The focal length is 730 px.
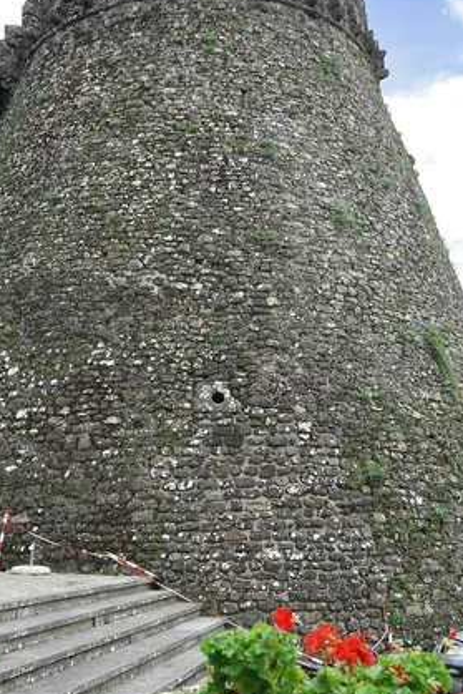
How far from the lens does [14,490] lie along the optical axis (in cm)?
1067

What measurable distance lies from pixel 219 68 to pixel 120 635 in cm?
1039

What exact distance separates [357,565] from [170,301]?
189 inches

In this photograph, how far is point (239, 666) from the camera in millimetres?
2744

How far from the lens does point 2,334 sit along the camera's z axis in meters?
12.0

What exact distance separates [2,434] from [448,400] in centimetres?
722

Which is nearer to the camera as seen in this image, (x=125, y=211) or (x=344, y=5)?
(x=125, y=211)

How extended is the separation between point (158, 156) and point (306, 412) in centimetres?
525

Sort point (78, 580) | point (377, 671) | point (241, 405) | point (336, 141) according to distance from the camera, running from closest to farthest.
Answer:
point (377, 671), point (78, 580), point (241, 405), point (336, 141)

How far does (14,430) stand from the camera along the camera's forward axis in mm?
11054

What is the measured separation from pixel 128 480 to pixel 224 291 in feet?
10.9

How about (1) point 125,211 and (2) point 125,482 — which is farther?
(1) point 125,211

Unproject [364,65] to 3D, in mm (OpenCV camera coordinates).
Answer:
(2881, -6111, 15854)

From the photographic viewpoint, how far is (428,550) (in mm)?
10510

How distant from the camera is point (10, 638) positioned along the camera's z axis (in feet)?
17.9

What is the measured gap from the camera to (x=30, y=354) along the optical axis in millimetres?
11578

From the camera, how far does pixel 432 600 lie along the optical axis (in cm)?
1015

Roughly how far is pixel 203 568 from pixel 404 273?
639 centimetres

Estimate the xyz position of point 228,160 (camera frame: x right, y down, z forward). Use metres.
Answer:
(-0.06, -3.24, 12.61)

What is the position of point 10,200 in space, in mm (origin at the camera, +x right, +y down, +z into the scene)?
(-4158, -2767, 13580)

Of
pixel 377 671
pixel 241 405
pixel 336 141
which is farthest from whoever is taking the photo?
pixel 336 141

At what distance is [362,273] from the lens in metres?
12.4

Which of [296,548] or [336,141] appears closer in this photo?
[296,548]
